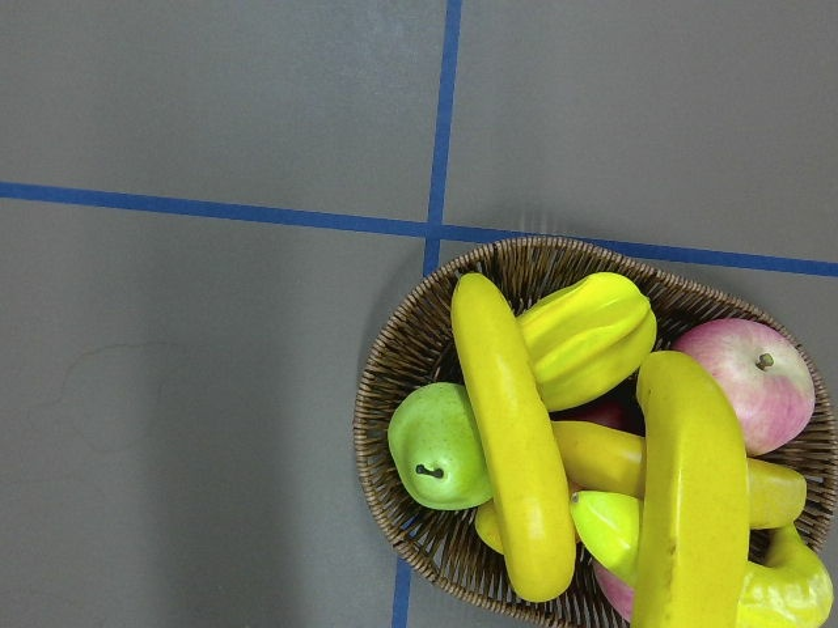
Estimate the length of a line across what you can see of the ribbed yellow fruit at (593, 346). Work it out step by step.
True span ≈ 6.4 cm
Edges: (564, 288), (613, 386)
Apparent span = √((613 − 564)² + (386 − 288)²) = 110 px
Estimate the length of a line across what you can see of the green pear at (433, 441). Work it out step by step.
True span ≈ 7.1 cm
Edges: (418, 389), (454, 510)
Apparent span = √((454 − 418)² + (510 − 389)²) = 126 px
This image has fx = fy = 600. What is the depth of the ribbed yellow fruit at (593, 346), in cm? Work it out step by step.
Depth = focal length × true span ÷ apparent span = 600 × 6.4 ÷ 110 = 34.9 cm
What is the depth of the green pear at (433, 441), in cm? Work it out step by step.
Depth = focal length × true span ÷ apparent span = 600 × 7.1 ÷ 126 = 33.8 cm
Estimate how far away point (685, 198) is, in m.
0.422
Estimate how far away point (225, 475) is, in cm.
39.4
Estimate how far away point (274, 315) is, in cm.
39.8
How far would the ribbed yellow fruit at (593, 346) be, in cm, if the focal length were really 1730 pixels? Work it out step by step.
Depth = focal length × true span ÷ apparent span = 1730 × 6.4 ÷ 110 = 100.7 cm
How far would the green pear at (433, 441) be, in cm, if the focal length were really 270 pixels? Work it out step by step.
Depth = focal length × true span ÷ apparent span = 270 × 7.1 ÷ 126 = 15.2 cm
